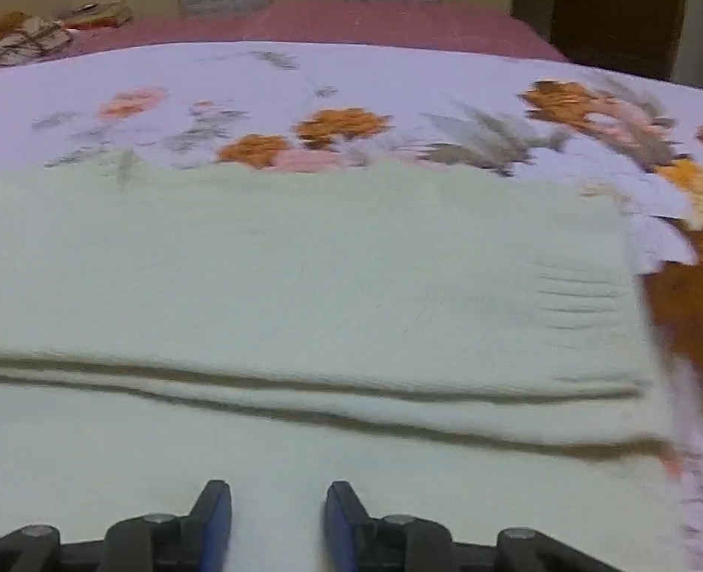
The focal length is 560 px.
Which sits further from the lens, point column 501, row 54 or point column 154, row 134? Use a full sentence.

Of the two, point column 154, row 134 and point column 501, row 54, the farther is point column 501, row 54.

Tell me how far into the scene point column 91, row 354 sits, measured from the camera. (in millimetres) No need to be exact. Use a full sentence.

The camera sees point column 91, row 354 at a depth of 176 mm.

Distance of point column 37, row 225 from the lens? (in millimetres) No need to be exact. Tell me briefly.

Point column 37, row 225 sits 265 mm from the camera.

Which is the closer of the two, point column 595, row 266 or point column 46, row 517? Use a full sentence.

Looking at point column 595, row 266 and point column 46, row 517, the camera sits closer to point column 46, row 517.

